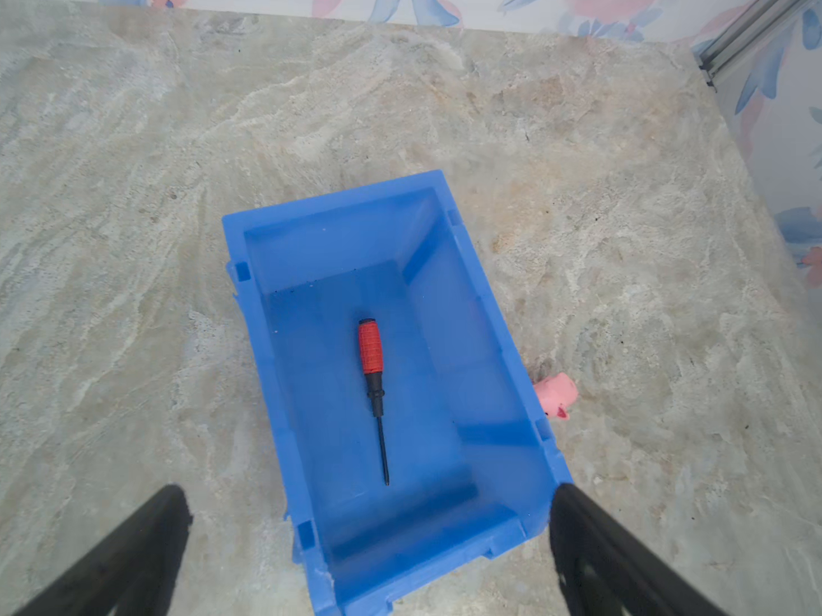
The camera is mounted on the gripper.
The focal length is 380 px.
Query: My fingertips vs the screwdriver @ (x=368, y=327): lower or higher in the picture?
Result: Lower
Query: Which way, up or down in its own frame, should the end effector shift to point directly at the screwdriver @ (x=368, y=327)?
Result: Down
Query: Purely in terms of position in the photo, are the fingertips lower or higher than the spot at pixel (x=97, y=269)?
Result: Lower
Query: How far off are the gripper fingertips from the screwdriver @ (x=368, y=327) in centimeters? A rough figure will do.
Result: Approx. 21 cm
